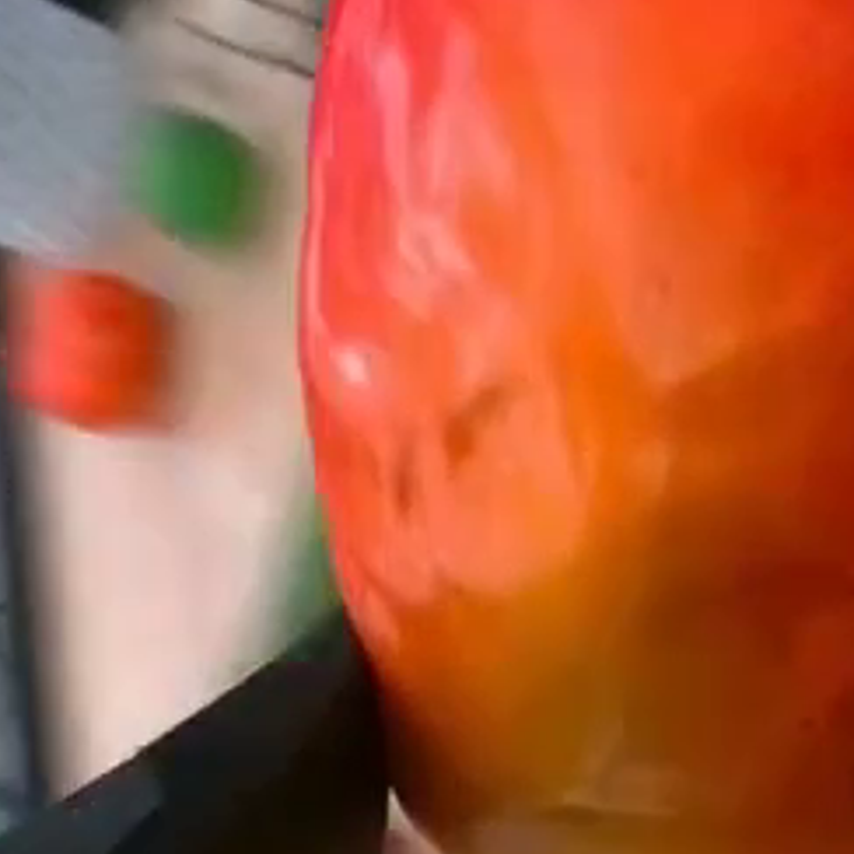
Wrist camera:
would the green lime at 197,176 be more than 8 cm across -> No.
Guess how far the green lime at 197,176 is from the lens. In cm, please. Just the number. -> 50.0
